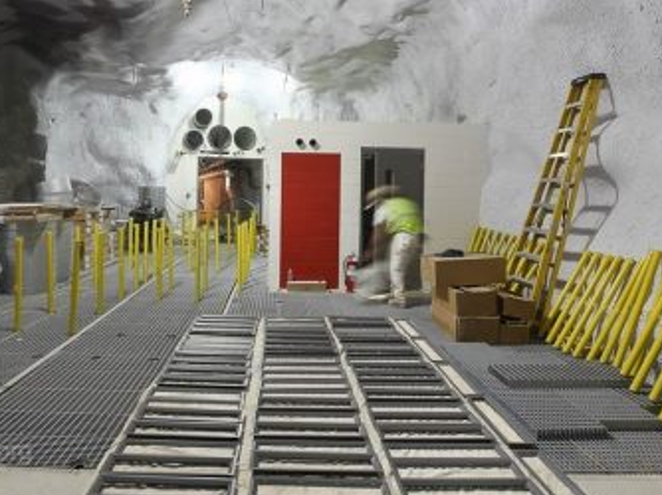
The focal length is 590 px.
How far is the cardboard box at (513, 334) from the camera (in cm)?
617.6
